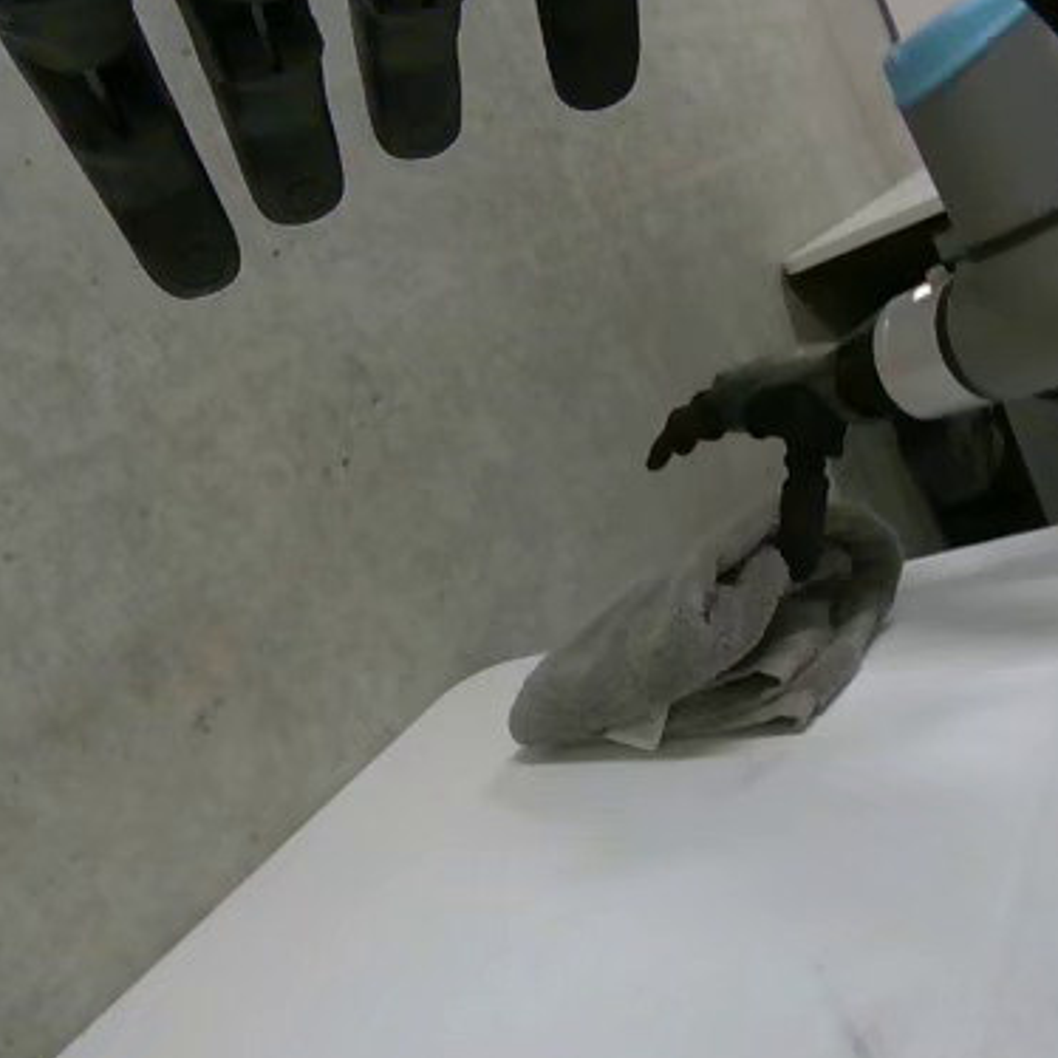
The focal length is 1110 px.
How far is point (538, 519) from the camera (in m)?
1.098
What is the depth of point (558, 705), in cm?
67.2
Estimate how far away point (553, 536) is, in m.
1.113
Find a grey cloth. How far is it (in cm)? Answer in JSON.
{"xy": [711, 649], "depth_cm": 58.9}
